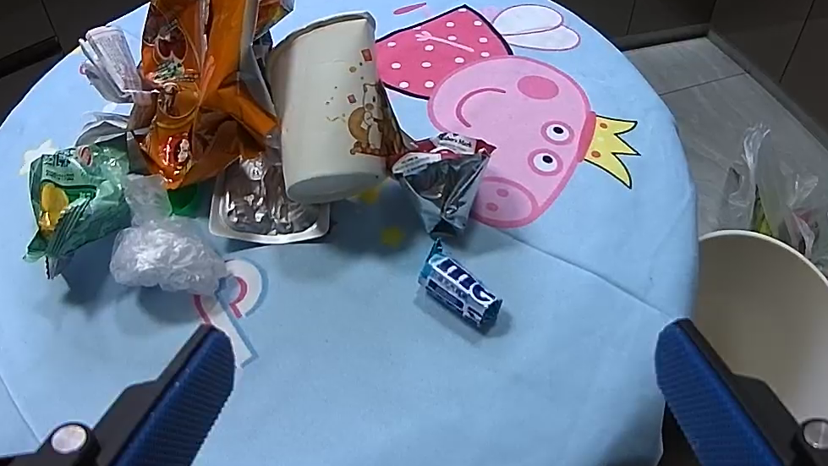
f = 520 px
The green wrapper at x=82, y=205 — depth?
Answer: 22 centimeters
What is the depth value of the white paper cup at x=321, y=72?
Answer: 24 centimeters
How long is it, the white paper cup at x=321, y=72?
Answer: 9 centimeters
